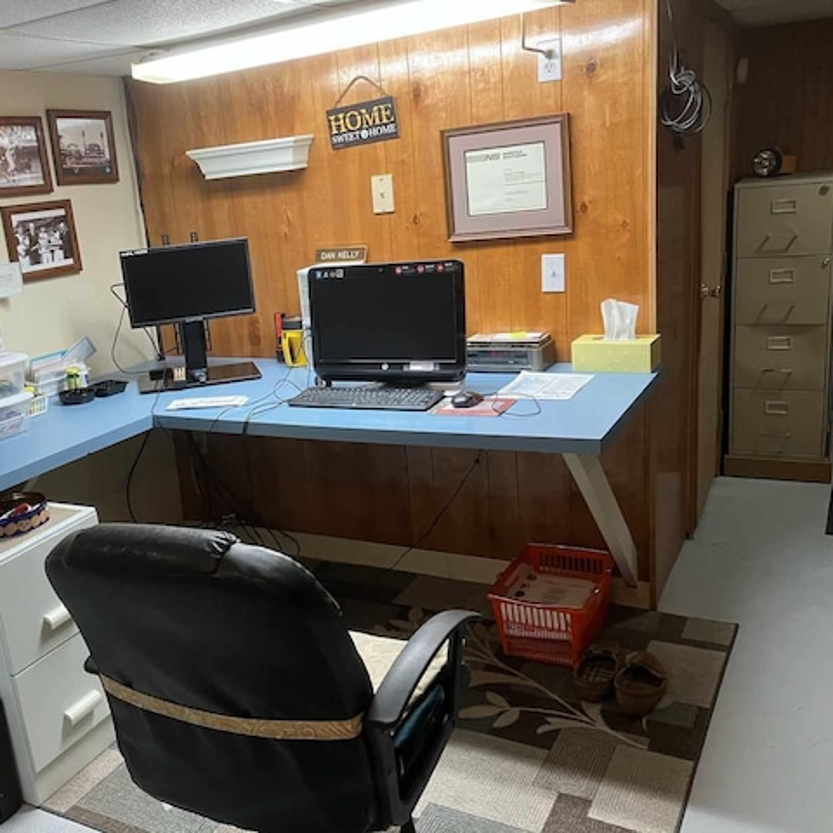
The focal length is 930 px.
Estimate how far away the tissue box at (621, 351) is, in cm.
278.9
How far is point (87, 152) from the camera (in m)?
3.470
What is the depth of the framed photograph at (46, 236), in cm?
332.4
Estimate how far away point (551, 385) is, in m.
2.705
